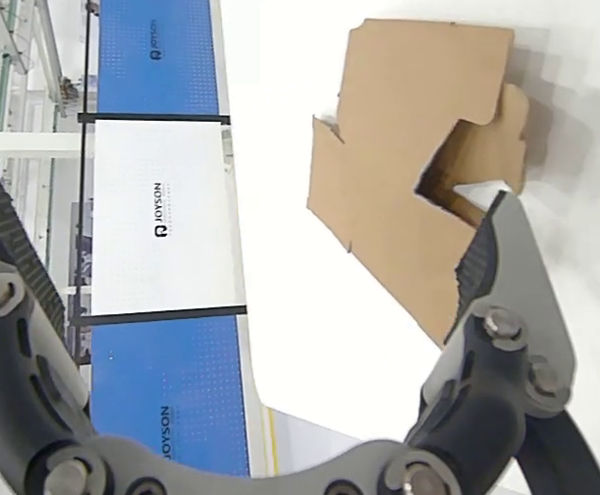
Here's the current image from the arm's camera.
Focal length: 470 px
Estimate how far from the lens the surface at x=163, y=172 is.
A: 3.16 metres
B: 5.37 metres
A
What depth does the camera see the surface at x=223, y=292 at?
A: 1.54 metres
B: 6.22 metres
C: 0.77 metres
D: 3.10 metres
D
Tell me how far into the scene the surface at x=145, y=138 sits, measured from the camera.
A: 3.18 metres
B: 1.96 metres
A
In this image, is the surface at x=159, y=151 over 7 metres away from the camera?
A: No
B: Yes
A
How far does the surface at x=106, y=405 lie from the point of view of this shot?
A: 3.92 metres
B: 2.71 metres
B
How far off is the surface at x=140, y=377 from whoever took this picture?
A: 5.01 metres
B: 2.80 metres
B
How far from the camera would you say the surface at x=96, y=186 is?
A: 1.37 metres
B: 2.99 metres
B
